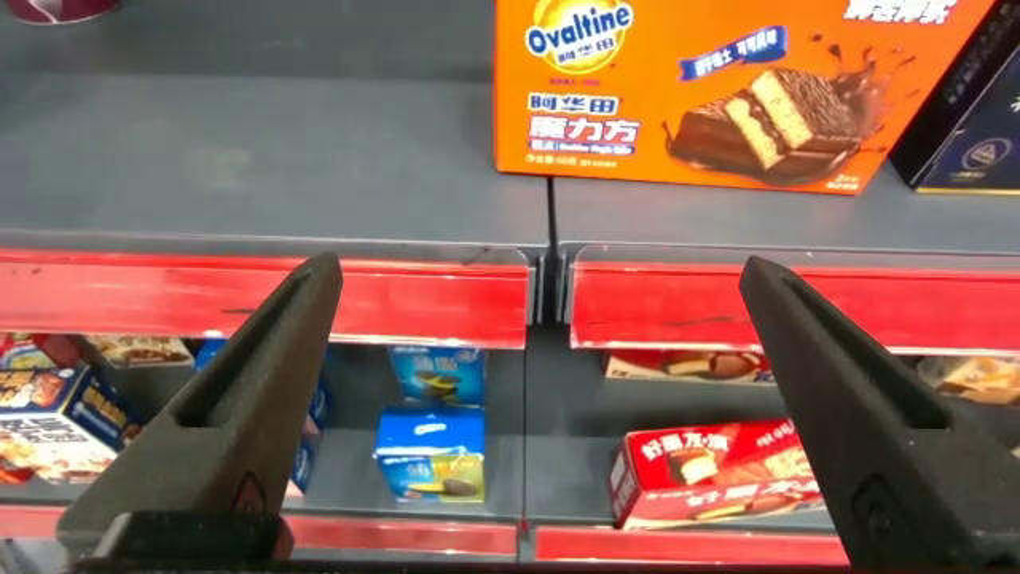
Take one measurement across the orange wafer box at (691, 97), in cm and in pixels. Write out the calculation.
True size ~ 17.5 cm
Edge pixels: (494, 97), (926, 97)
Size in pixels = 926 - 494 = 432 px
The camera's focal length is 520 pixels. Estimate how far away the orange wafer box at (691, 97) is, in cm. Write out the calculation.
Distance from the camera = focal length * true size / size in pixels = 520 * 17.5 / 432 = 21.1 cm
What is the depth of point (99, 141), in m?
0.283
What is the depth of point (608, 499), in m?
0.559
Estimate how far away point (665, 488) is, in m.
0.468
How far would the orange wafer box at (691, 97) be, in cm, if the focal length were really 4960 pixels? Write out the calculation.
Distance from the camera = focal length * true size / size in pixels = 4960 * 17.5 / 432 = 200.9 cm
